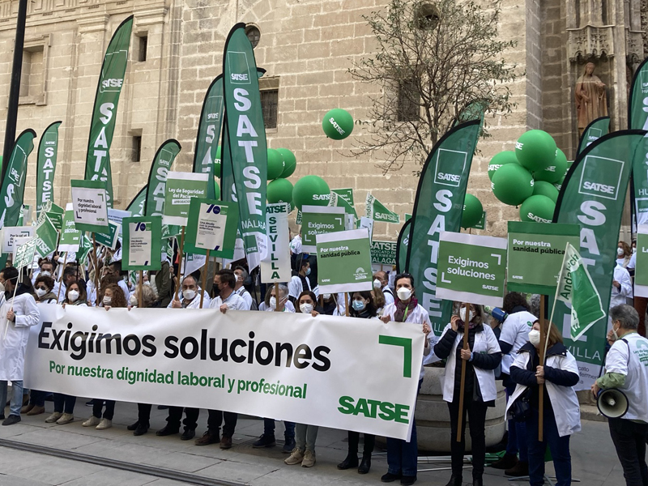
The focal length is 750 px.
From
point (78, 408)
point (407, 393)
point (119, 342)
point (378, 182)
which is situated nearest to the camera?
point (407, 393)

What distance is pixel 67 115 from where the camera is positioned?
77.7 feet

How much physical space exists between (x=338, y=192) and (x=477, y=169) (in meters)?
4.60

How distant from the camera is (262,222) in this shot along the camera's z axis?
905cm

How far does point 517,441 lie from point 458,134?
131 inches

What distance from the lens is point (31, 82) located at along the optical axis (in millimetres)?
25023

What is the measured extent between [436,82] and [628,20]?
6233 millimetres

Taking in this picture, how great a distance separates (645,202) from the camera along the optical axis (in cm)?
1098

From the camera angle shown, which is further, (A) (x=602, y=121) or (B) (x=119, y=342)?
(A) (x=602, y=121)

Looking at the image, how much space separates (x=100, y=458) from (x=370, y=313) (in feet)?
10.7

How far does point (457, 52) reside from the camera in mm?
13959

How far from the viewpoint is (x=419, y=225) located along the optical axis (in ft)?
27.1

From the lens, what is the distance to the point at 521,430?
7761 mm

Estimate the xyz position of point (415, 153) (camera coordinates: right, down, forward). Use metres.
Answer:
(2.04, -1.99, 16.67)

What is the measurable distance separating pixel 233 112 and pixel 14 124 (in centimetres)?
685

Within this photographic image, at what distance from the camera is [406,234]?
1116 cm

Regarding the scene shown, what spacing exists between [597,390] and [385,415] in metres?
1.96

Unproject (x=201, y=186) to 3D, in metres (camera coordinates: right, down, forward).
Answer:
(-1.60, -0.73, 9.66)

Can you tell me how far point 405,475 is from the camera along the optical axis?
713 cm

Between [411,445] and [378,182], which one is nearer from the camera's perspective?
[411,445]

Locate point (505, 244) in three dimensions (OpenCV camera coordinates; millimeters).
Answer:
(1717, 11, 7148)

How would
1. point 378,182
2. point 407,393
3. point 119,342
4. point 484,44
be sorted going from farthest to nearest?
point 378,182
point 484,44
point 119,342
point 407,393
